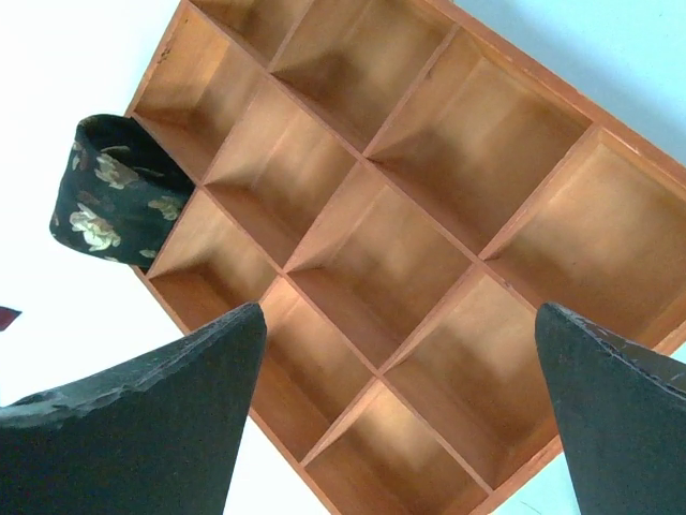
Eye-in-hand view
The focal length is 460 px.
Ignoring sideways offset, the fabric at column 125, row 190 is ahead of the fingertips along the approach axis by 0.131 m.
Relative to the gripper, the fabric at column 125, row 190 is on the left.
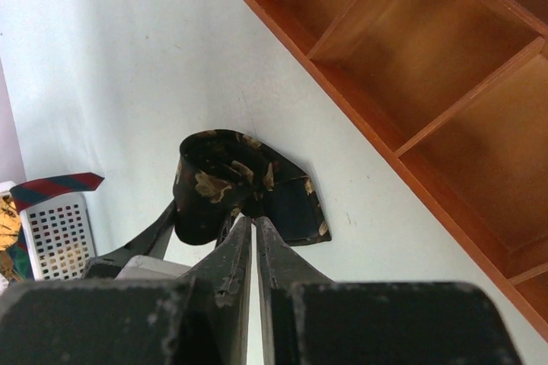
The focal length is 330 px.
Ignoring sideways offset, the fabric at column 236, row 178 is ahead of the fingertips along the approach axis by 0.103 m.
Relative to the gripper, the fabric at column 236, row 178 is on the left.
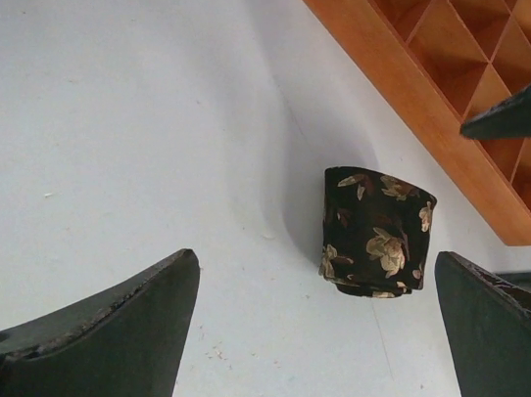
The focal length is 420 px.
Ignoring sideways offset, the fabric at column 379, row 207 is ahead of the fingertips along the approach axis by 0.093 m.
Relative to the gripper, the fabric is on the right.
